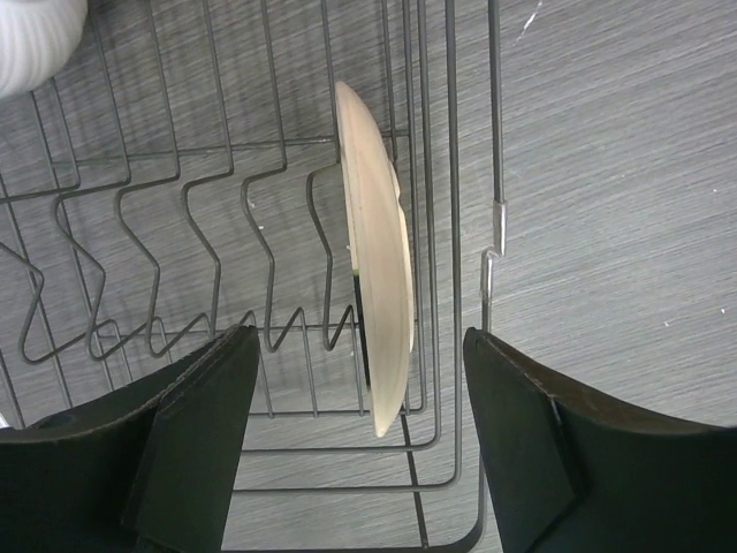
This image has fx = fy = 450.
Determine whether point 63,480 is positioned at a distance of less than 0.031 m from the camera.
no
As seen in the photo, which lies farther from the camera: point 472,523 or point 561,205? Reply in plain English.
I think point 472,523.
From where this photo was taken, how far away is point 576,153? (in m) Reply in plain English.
The depth is 0.261 m.
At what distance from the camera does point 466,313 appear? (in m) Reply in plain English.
Close to 0.294 m.
